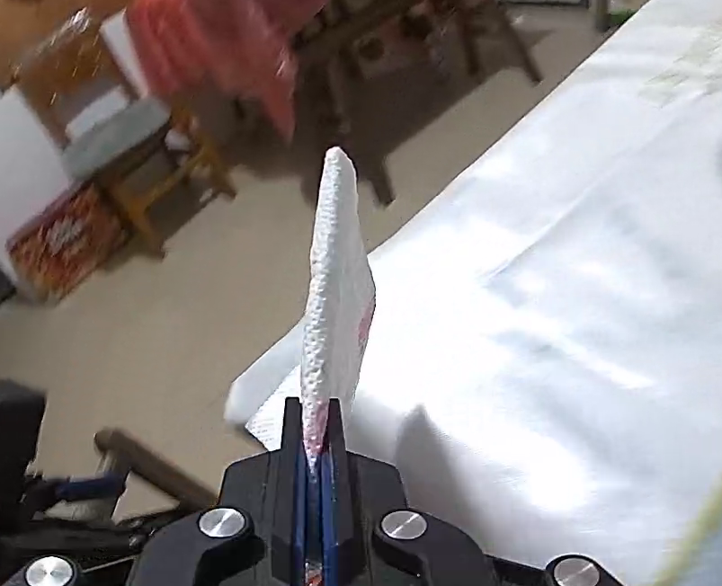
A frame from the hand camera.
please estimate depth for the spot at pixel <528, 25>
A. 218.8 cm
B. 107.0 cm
A
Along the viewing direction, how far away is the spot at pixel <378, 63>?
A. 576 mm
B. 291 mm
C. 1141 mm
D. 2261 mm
D
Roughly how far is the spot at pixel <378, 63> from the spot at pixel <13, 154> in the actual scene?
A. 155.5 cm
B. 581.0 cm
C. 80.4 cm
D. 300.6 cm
A
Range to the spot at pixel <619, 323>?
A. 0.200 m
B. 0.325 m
A
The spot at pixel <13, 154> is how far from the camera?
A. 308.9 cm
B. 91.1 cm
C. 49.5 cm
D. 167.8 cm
D
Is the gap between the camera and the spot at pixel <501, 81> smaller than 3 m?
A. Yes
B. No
A
